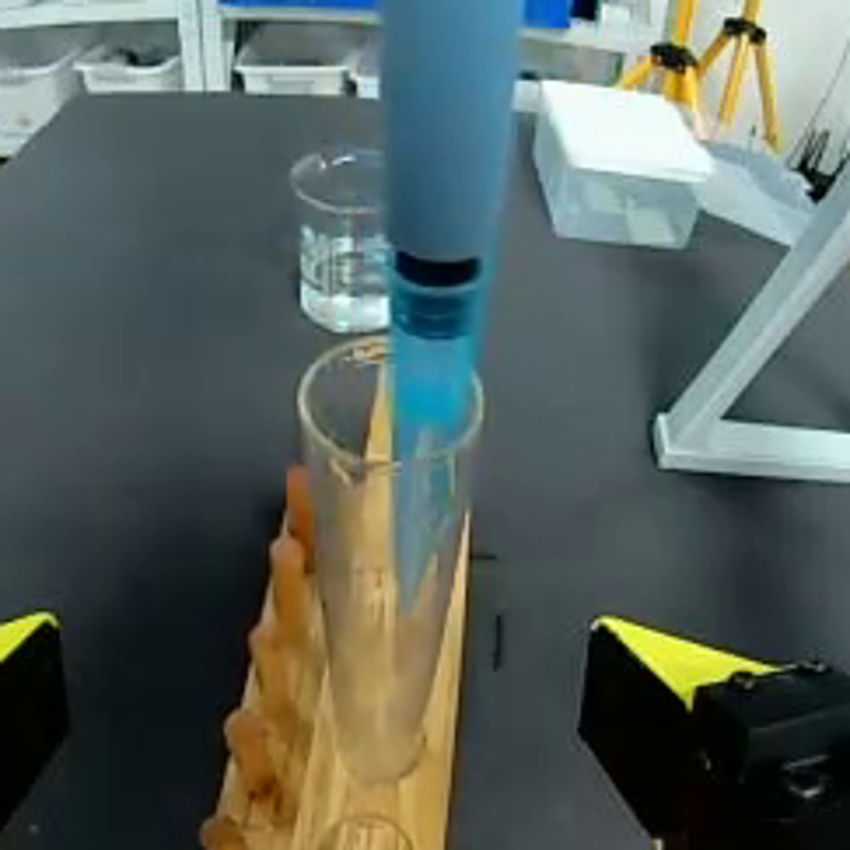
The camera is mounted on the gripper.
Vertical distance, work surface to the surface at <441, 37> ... 0.246m
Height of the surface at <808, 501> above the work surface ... 0.000m
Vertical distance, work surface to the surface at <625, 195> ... 0.038m
